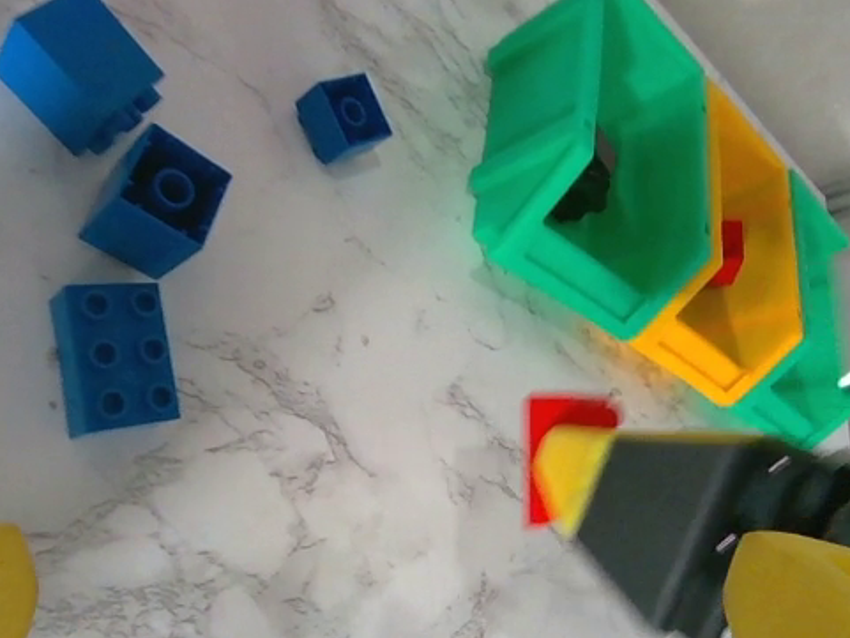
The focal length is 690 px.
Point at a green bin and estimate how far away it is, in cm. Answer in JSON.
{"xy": [596, 59], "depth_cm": 34.6}
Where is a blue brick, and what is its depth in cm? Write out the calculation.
Position in the image: (69, 59)
Endpoints: (32, 111), (124, 28)
Size in pixels = √((124 − 32)² + (111 − 28)²) = 124 px
Actual size ≈ 4.2 cm
Distance = focal length × actual size ÷ size in pixels = 690 × 4.2 ÷ 124 = 23.4 cm
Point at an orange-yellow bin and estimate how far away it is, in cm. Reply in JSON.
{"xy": [746, 331], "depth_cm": 47.2}
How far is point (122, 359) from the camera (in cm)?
22.2
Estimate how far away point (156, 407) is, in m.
0.224
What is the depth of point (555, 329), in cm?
41.1
